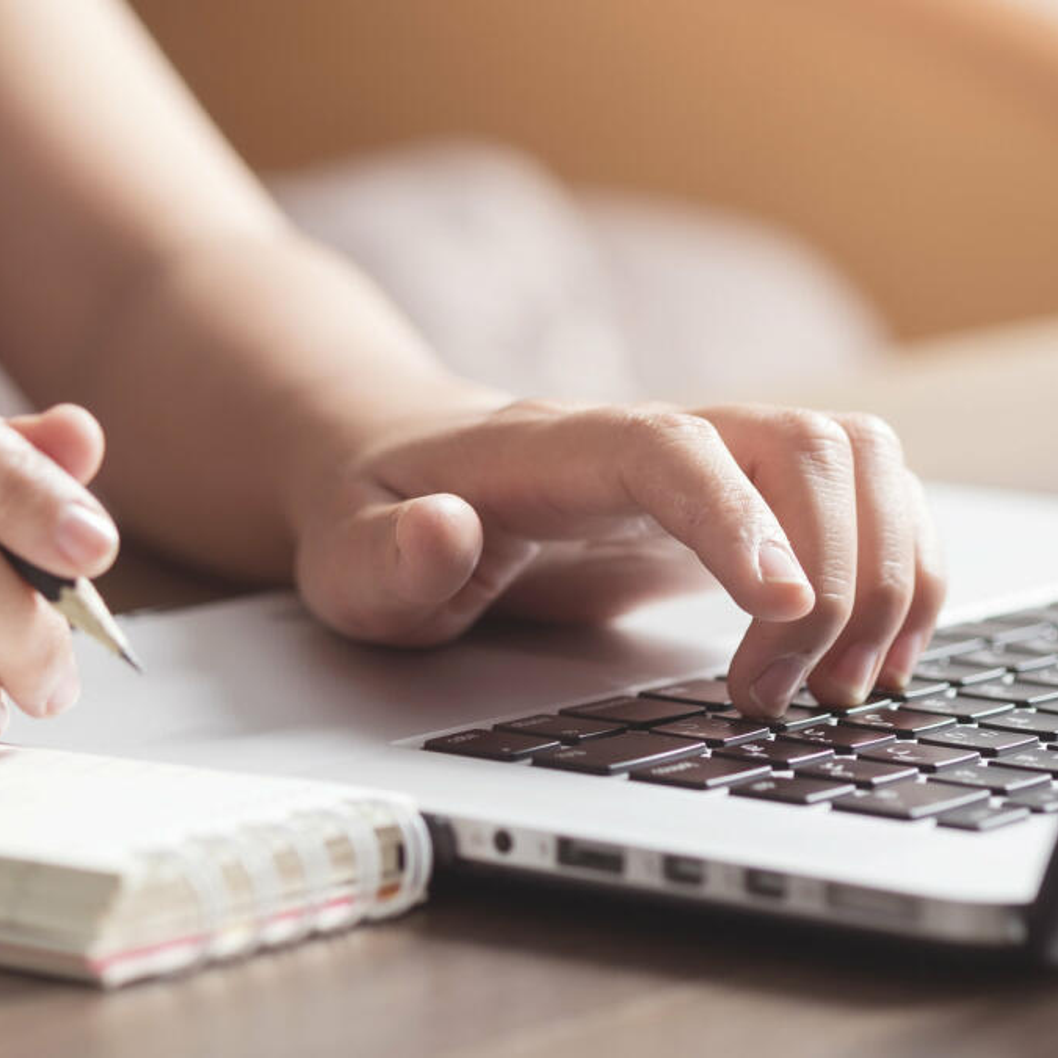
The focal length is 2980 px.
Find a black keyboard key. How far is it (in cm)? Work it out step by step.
Pixel: (618, 754)
Edges: (530, 760), (699, 745)
Apparent span = sqrt((699 - 530)**2 + (760 - 745)**2) = 170 px
True span ~ 3.0 cm
Distance = focal length * true span / apparent span = 2980 * 3.0 / 170 = 52.6 cm
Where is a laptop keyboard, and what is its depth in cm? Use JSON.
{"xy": [875, 750], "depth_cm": 51.9}
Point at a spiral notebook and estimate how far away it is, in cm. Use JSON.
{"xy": [27, 859], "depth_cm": 44.6}
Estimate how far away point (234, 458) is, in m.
0.740
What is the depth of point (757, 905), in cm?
45.3
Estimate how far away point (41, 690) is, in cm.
50.1
